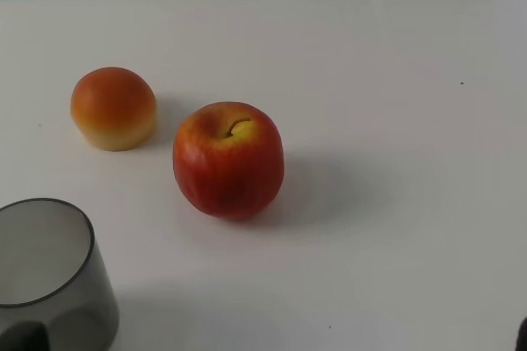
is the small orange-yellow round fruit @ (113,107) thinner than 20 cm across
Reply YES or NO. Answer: YES.
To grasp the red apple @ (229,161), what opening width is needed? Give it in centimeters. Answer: 7.6 cm.
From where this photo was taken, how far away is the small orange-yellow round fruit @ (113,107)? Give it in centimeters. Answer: 48.3 cm.
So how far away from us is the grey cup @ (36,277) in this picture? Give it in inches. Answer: 15.2 in.
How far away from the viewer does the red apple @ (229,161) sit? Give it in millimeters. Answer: 411 mm.
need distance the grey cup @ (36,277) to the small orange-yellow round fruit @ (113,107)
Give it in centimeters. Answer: 15.2 cm.
